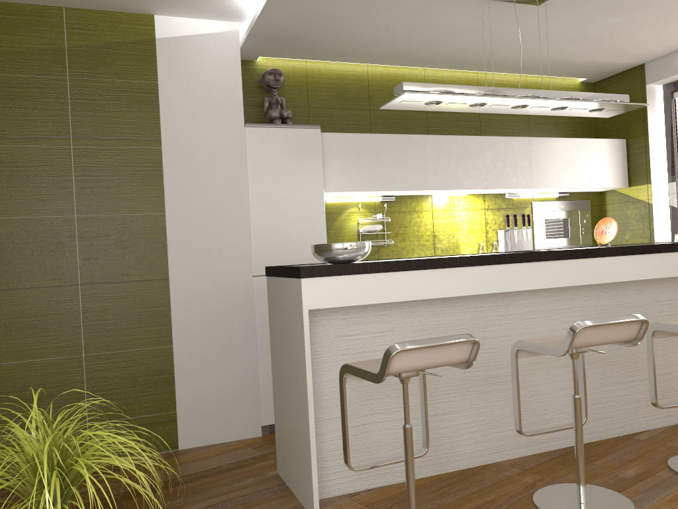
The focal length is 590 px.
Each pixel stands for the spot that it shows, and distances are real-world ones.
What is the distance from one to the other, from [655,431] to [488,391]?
1.20 meters

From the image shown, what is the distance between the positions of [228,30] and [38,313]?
7.03ft

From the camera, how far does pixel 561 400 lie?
3.36 meters

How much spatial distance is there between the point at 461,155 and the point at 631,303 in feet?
5.67

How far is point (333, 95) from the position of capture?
4.63 m

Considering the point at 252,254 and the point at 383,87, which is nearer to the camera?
the point at 252,254

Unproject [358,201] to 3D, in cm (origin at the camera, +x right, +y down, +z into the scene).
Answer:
(16, -42, 469)

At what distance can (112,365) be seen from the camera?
3581 millimetres

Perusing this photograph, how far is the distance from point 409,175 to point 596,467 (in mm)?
2364

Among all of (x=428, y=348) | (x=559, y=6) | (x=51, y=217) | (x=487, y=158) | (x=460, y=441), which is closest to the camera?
(x=428, y=348)

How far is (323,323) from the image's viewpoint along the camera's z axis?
2864mm

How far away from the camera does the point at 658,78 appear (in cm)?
493

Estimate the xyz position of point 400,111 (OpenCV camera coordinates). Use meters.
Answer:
(0.51, -1.18, 4.84)

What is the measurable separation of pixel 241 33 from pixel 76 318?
86.5 inches

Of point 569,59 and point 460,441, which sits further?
point 569,59

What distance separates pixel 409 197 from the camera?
4.85 meters

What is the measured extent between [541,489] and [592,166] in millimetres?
3244

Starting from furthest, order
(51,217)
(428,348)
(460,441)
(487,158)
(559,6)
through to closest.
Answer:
(487,158), (559,6), (51,217), (460,441), (428,348)

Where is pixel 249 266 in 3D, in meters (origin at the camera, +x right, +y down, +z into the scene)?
(-0.59, 0.08, 3.90)

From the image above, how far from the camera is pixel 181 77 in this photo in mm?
3764

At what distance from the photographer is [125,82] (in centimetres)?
364

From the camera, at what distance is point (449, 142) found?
461 centimetres

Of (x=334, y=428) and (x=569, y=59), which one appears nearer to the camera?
(x=334, y=428)
